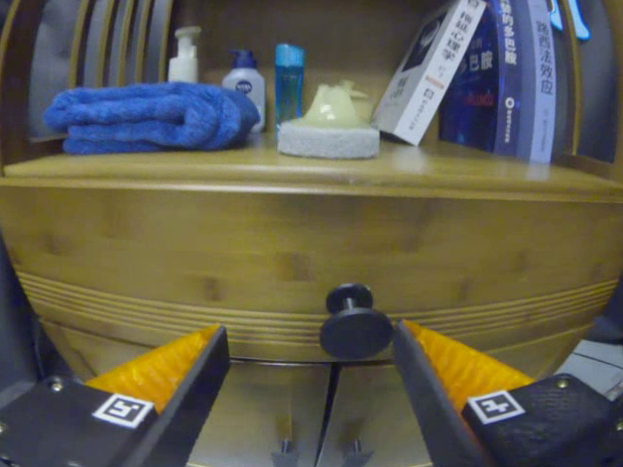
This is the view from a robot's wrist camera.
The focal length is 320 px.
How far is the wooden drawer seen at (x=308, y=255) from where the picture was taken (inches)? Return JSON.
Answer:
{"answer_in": 7}
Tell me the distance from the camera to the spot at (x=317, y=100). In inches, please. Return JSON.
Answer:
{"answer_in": 8}
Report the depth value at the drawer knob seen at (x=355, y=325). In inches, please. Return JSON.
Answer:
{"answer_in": 6}
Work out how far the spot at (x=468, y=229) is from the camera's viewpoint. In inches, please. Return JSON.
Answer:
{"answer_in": 7}
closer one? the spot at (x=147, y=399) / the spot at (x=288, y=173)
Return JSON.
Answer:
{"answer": "spot at (x=147, y=399)"}
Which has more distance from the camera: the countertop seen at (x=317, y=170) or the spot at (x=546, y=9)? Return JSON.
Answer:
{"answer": "spot at (x=546, y=9)"}
